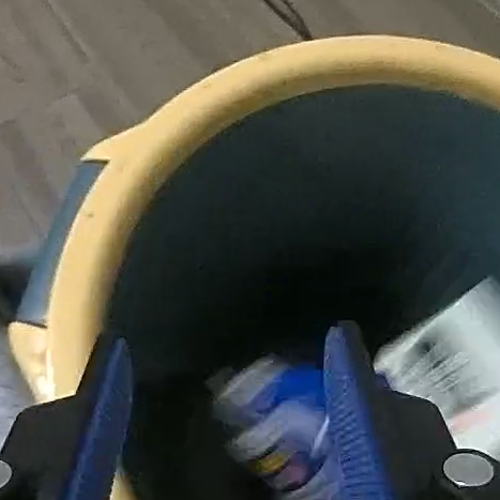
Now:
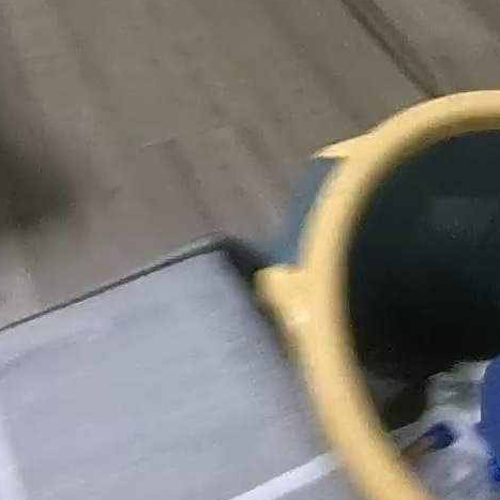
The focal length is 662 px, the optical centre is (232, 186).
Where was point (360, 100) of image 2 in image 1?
[218, 44]
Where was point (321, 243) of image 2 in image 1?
[72, 284]
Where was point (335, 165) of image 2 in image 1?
[99, 171]
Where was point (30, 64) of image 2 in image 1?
out of view
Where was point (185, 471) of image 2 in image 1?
out of view
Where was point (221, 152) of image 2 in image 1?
[64, 125]
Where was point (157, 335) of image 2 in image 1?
out of view
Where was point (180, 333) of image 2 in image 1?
out of view
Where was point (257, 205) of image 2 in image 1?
hidden
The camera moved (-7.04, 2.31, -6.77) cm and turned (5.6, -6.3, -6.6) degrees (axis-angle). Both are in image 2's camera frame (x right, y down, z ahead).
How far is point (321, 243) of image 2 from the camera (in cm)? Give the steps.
In image 1: (72, 284)
Lens distortion: too large to triangulate
Depth by eye ~ 27.1 cm
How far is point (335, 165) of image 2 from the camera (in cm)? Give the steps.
In image 1: (99, 171)
Lens distortion: small
Without the rotation = (99, 171) rotated by (-5.6, 6.3, 6.6) degrees = (172, 225)
Shift in x = 172 - 335 = -163 px
Pixels from centre = 172 - 232 = -60 px
Depth = (focal length * move right - pixels from centre * move ahead) / shift = (662 * (-7.04) - (-60) * (-6.77)) / (-163) = (-4660.48 - 406.2) / (-163) = -5066.68 / (-163) = 31.1 cm
